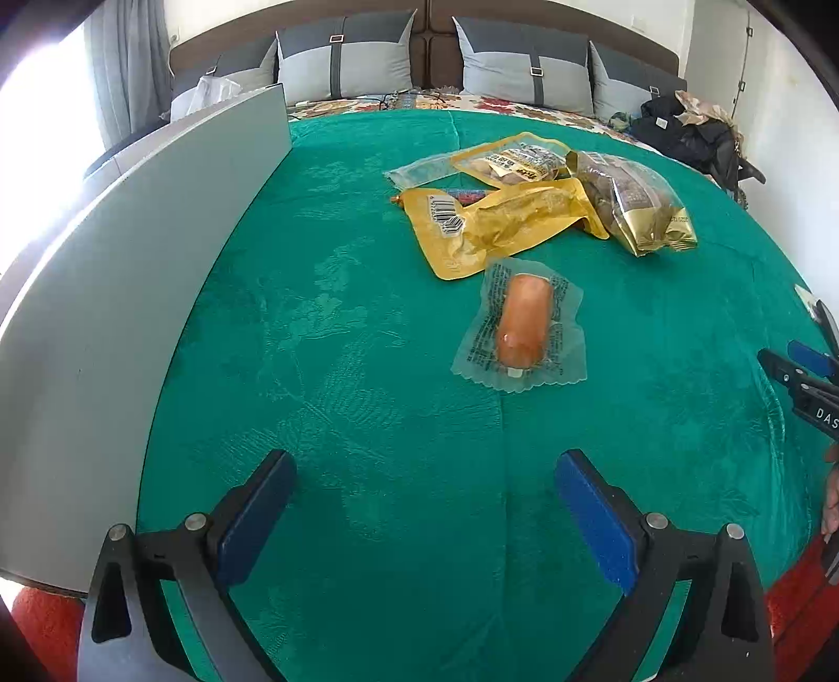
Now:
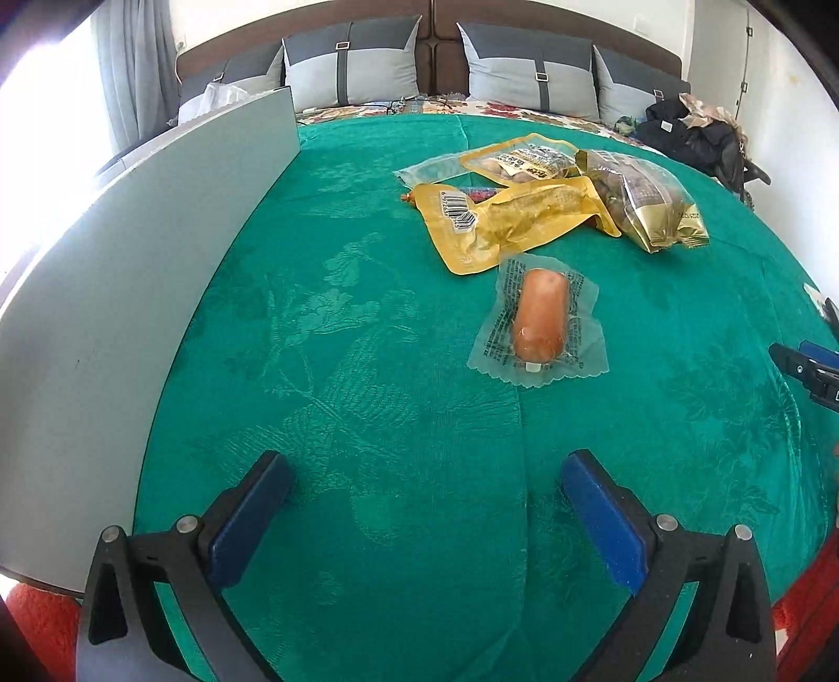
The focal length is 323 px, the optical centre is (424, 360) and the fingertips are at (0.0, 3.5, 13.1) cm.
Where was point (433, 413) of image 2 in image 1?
[419, 416]
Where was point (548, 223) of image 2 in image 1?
[536, 226]
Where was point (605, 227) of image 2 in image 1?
[593, 229]
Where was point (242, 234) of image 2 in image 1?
[234, 237]
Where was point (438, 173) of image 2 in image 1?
[428, 174]
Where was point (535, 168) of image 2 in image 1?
[525, 168]
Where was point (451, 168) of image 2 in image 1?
[441, 169]
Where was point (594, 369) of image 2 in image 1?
[573, 376]
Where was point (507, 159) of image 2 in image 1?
[497, 160]
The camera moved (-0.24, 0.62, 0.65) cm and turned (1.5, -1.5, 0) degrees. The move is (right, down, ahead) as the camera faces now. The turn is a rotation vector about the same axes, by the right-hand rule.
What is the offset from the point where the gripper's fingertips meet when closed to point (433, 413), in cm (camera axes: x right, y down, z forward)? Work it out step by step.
Same point in image 1: (419, 416)
Lens distortion: small
With the camera's turn undone = (419, 416) rotated by (-1.5, 1.5, 0) degrees = (427, 425)
Parallax in y = 425 - 413 = 12 px
Pixels from centre = 425 - 360 = 65 px
Depth = (focal length * move down - pixels from centre * move ahead) / parallax = (323 * 0.62 - 65 * 0.65) / 12 = (200.26 - 42.25) / 12 = 158.01 / 12 = 13.2 cm
Right of the camera = (x - centre x) * depth / focal length = (433 - 424) * 13.2 / 323 = 0.4 cm
Down from the camera = (y - centre y) * depth / focal length = (413 - 360) * 13.2 / 323 = 2.2 cm
Offset = (right, down, depth) - fingertips = (0.4, 2.2, 13.2) - (0.0, 3.5, 13.1) = (0.4, -1.3, 0.1) cm
Would the fingertips close on that exact spot? maybe
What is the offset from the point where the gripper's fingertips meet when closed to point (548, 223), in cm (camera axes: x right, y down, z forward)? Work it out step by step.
Same point in image 1: (536, 226)
Lens distortion: too large to triangulate
Depth: about 19.7 cm
Right of the camera: about 8.6 cm
Down from the camera: about -9.5 cm
Offset = (right, down, depth) - fingertips = (8.6, -9.5, 19.7) - (0.0, 3.5, 13.1) = (8.6, -13.0, 6.6) cm
Would the fingertips close on that exact spot? no
